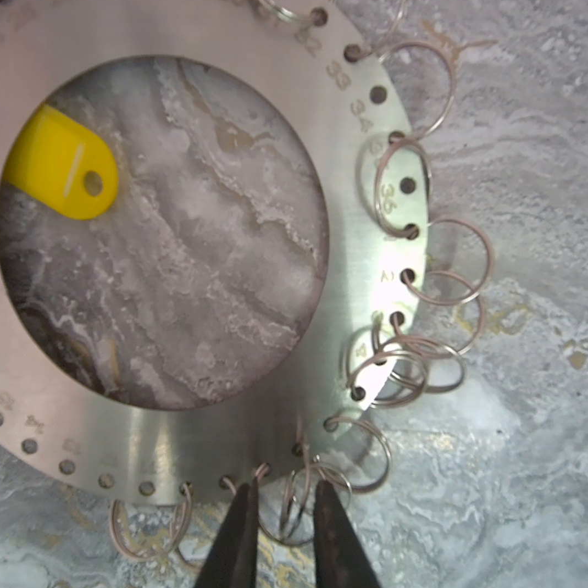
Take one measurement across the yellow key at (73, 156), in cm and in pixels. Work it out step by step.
True span: about 2.2 cm
Edges: (46, 204), (89, 129)
Apparent span = sqrt((89 - 46)^2 + (204 - 129)^2) = 86 px
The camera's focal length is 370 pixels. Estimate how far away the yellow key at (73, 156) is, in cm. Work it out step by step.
Depth = focal length * true span / apparent span = 370 * 2.2 / 86 = 9.5 cm
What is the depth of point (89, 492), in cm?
10.7
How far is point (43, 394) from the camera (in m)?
0.101
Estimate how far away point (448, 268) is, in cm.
10.6
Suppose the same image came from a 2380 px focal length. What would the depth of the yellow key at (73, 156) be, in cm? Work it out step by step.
Depth = focal length * true span / apparent span = 2380 * 2.2 / 86 = 60.9 cm
